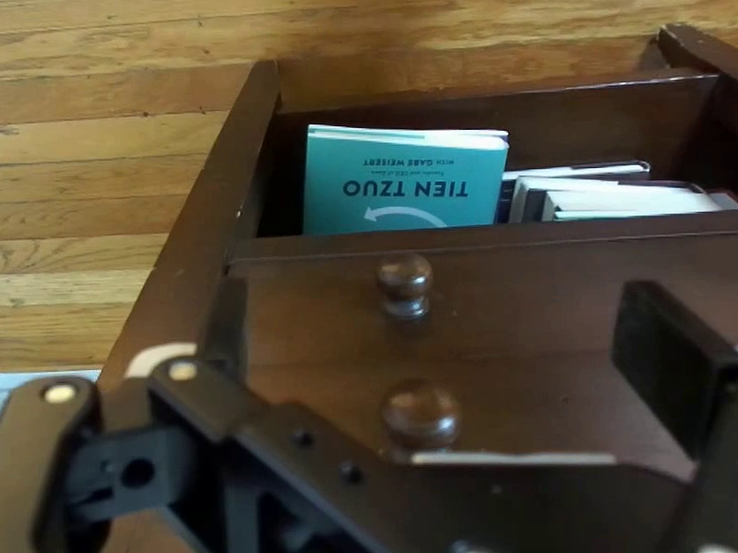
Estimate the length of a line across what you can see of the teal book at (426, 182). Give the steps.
True size: about 16.3 cm
Edge pixels: (304, 179), (501, 185)
Apparent size = sqrt((501 - 304)^2 + (185 - 179)^2) = 197 px
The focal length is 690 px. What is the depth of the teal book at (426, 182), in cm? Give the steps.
Depth = focal length * true size / apparent size = 690 * 16.3 / 197 = 57.1 cm
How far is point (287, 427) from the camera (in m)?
0.09
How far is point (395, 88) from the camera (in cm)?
77.7
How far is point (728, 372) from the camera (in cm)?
12.2
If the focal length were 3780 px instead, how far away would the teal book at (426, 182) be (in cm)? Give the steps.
Depth = focal length * true size / apparent size = 3780 * 16.3 / 197 = 312.8 cm
